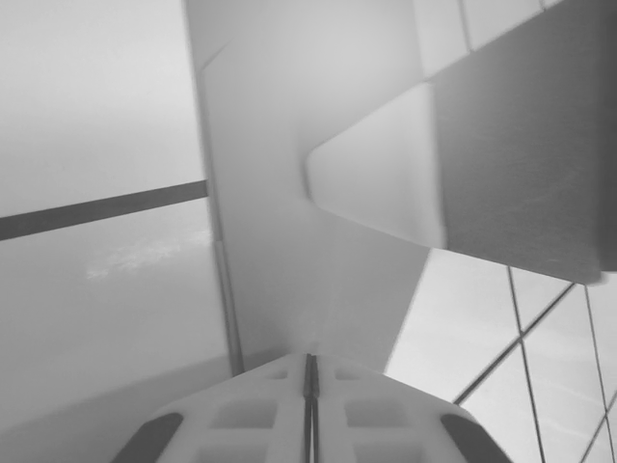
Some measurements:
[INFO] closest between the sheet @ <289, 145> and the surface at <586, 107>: surface at <586, 107>
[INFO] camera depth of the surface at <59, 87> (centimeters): 7.2
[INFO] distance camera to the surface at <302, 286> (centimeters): 10.6
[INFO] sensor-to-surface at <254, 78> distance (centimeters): 9.9
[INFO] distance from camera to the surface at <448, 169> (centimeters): 7.8
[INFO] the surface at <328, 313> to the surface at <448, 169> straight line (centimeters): 5.4
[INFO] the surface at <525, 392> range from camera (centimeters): 18.6
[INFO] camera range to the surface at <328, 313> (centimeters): 11.1
